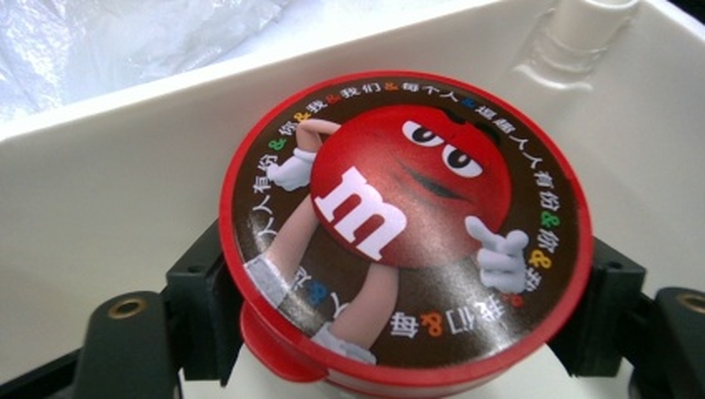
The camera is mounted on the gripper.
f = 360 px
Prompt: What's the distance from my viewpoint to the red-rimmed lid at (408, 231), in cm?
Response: About 5.0 centimeters.

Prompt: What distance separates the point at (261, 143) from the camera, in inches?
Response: I'd say 2.4 inches.

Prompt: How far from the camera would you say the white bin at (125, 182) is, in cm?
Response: Close to 8.2 centimeters.

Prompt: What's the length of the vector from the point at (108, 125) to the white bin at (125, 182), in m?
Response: About 0.017 meters, straight-line.

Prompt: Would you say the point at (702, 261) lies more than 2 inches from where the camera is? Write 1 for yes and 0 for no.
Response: 1

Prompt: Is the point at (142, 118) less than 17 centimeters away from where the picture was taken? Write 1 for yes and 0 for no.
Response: 1

